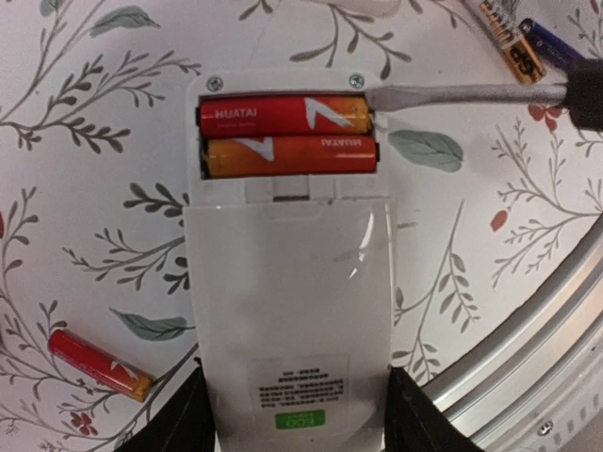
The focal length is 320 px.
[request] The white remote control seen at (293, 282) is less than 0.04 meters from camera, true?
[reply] nope
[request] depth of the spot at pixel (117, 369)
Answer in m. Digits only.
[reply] 0.095
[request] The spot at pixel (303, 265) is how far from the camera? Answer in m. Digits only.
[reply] 0.079
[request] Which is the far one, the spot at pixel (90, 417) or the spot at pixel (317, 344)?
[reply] spot at pixel (90, 417)
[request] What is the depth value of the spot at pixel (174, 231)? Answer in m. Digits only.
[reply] 0.094
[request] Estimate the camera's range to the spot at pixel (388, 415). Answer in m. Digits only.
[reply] 0.084
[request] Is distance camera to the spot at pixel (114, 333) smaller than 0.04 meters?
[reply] nope
